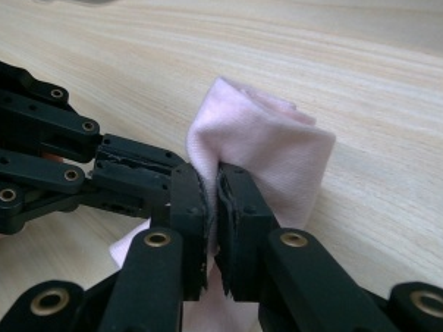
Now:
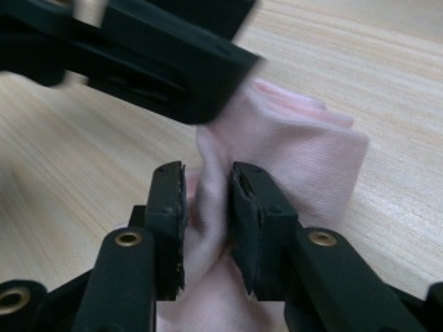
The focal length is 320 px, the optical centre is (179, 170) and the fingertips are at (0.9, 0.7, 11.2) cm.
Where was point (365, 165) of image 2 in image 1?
[333, 158]
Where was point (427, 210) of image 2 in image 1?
[386, 193]
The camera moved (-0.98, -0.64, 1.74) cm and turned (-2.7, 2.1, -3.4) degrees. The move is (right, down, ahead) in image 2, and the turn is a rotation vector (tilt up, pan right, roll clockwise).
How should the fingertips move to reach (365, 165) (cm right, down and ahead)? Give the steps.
Match in image 1: (333, 158)
Lens distortion: small
Without the rotation = (333, 158) rotated by (2.7, -2.1, 3.4) degrees = (320, 152)
Disparity in x = 320 − 365 = -45 px
Pixels from centre = 320 − 179 = 141 px
Depth = (focal length × move right − pixels from centre × move ahead) / disparity = (320 × (-0.98) − 141 × 1.74) / (-45) = (-313.6 − 245.34) / (-45) = -558.94 / (-45) = 12.4 cm
Right of the camera = (x − centre x) × depth / focal length = (365 − 179) × 12.4 / 320 = 7.2 cm
Down from the camera = (y − centre y) × depth / focal length = (165 − 170) × 12.4 / 320 = -0.2 cm
From the fingertips = (right, down, depth) − fingertips = (7.2, -0.2, 12.4) − (0.9, 0.7, 11.2) = (6.3, -0.9, 1.2) cm
Between the fingers? no
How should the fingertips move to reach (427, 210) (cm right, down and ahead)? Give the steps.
Match in image 1: (386, 193)
Lens distortion: small
Without the rotation = (386, 193) rotated by (2.7, -2.1, 3.4) degrees = (368, 189)
Disparity in x = 368 − 427 = -59 px
Pixels from centre = 368 − 179 = 189 px
Depth = (focal length × move right − pixels from centre × move ahead) / disparity = (320 × (-0.98) − 189 × 1.74) / (-59) = (-313.6 − 328.86) / (-59) = -642.46 / (-59) = 10.9 cm
Right of the camera = (x − centre x) × depth / focal length = (427 − 179) × 10.9 / 320 = 8.4 cm
Down from the camera = (y − centre y) × depth / focal length = (210 − 170) × 10.9 / 320 = 1.4 cm
From the fingertips = (right, down, depth) − fingertips = (8.4, 1.4, 10.9) − (0.9, 0.7, 11.2) = (7.5, 0.7, -0.3) cm
Between the fingers? no
